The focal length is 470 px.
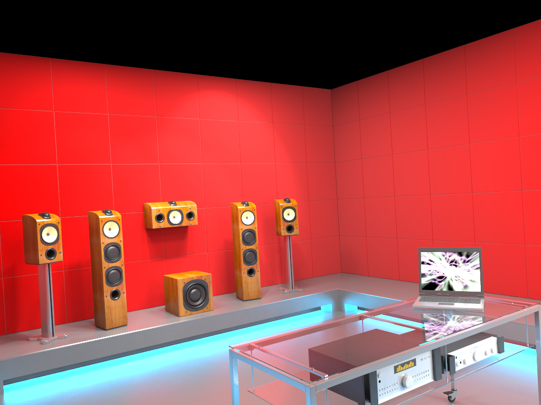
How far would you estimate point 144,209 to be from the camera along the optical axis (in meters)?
4.83

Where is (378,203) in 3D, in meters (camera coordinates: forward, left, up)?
(5.78, -1.33, -0.01)

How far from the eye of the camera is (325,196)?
6261mm

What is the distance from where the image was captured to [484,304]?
246 cm

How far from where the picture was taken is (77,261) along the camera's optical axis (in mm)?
4470

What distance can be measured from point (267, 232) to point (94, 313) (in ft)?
7.36

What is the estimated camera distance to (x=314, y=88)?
6198mm

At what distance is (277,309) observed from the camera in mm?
4805

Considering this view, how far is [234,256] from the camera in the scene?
16.7 ft

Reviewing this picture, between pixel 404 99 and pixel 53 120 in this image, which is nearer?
pixel 53 120

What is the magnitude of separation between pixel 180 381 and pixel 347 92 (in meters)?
4.18

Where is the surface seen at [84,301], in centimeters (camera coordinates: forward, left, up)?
(450, 179, -95)

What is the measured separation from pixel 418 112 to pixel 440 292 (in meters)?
3.08

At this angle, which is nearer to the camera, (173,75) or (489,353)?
(489,353)

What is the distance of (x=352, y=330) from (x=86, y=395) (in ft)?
7.17

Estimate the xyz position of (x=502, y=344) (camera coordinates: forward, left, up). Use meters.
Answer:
(2.28, -1.13, -0.69)

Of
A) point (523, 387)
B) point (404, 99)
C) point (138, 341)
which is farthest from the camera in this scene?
point (404, 99)

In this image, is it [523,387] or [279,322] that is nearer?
[523,387]

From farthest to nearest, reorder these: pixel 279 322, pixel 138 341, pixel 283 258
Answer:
1. pixel 283 258
2. pixel 279 322
3. pixel 138 341

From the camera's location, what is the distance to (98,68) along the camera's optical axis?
463 centimetres

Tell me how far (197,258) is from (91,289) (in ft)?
3.77

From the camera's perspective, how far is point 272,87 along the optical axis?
5.82 meters

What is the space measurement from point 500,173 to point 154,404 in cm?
365
